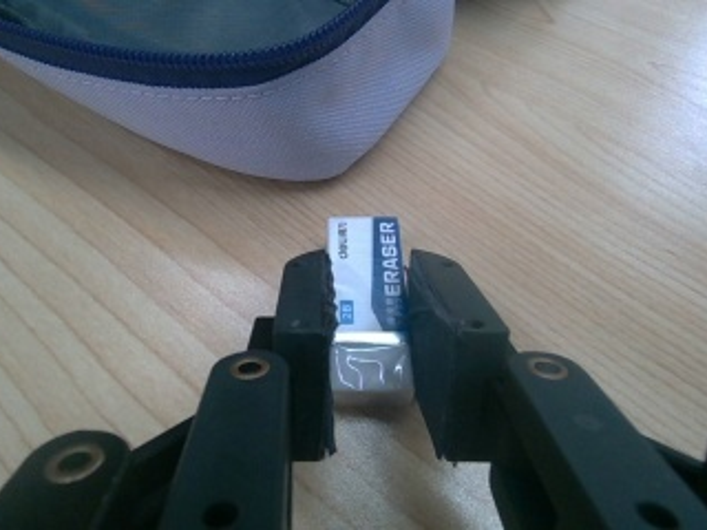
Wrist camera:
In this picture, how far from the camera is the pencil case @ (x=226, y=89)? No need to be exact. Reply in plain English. The z-distance from the camera to the pencil case @ (x=226, y=89) is 10 centimeters.
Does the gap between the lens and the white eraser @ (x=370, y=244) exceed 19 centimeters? Nope.
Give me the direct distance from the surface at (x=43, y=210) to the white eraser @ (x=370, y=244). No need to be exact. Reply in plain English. The white eraser @ (x=370, y=244) lies at a distance from the surface at (x=43, y=210) of about 9 centimeters.
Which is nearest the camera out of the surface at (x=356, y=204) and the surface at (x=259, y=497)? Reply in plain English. Comparing the surface at (x=356, y=204) with the surface at (x=259, y=497), the nearer to the camera is the surface at (x=259, y=497).
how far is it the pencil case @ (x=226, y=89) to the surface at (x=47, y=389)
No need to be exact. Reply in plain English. The pencil case @ (x=226, y=89) and the surface at (x=47, y=389) sit about 8 centimeters from each other.
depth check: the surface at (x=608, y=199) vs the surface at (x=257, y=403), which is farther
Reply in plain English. From the camera's viewpoint, the farther of the surface at (x=608, y=199) and the surface at (x=257, y=403) is the surface at (x=608, y=199).
